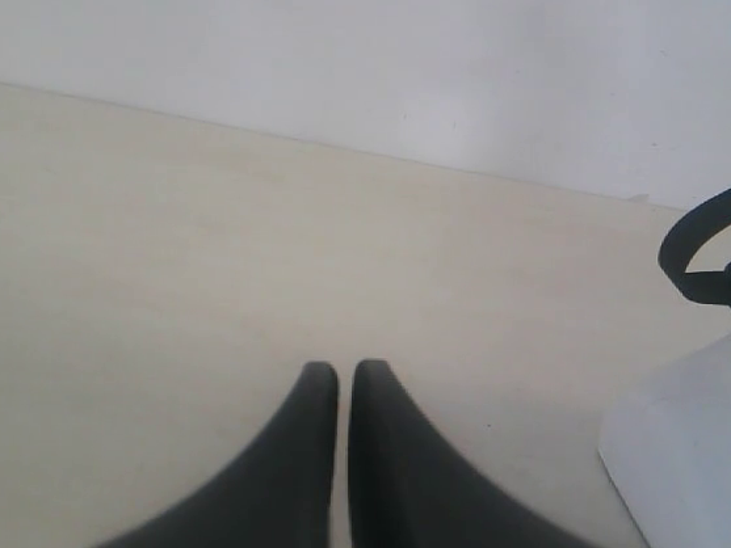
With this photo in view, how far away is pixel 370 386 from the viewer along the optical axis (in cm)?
10.4

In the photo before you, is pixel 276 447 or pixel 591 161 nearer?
pixel 276 447

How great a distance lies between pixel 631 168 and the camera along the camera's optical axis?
2.413ft

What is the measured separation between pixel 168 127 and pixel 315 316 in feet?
1.075

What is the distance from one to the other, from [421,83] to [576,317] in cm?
28.9

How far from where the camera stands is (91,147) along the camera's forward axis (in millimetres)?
595

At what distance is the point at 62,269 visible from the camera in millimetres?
440

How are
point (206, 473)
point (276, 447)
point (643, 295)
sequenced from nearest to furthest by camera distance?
point (276, 447) → point (206, 473) → point (643, 295)

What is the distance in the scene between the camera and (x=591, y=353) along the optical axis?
50.0 cm

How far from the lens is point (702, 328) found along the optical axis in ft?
1.841

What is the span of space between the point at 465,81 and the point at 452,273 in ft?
0.760

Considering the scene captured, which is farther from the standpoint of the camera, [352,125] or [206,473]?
[352,125]

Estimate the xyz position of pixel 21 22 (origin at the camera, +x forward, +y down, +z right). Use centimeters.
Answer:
(61.0, -24.0, -32.8)

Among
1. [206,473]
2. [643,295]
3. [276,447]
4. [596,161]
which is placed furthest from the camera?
[596,161]

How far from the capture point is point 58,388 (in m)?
0.355

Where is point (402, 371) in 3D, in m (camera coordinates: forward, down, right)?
(0.430, 0.065, 0.024)

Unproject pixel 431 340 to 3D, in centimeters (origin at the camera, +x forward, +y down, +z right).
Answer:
(46.7, 4.8, 4.7)

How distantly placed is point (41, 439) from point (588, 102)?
1.960 ft

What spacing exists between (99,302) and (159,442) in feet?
0.411

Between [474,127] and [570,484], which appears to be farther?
[474,127]

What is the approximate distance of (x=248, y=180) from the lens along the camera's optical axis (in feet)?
1.986

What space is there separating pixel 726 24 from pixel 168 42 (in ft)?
1.798

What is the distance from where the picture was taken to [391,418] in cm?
9.3
